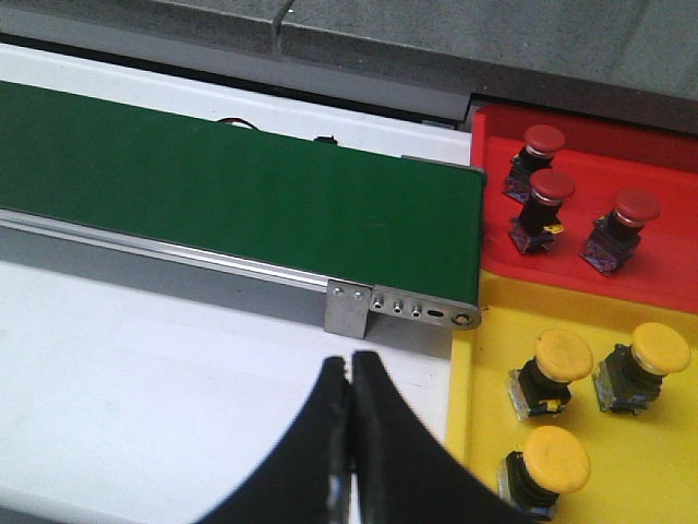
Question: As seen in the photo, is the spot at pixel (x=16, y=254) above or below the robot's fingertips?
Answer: Above

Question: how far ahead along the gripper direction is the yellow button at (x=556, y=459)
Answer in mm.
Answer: 151 millimetres

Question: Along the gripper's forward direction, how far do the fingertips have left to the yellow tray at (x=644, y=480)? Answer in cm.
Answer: 20.3 centimetres

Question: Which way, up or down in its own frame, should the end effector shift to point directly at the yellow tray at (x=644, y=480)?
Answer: Down

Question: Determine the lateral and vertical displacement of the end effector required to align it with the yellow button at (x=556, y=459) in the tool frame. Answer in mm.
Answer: 117 millimetres right; 150 millimetres down

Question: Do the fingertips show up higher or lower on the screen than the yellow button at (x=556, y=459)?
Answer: Higher

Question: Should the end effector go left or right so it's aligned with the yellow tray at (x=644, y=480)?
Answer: Right

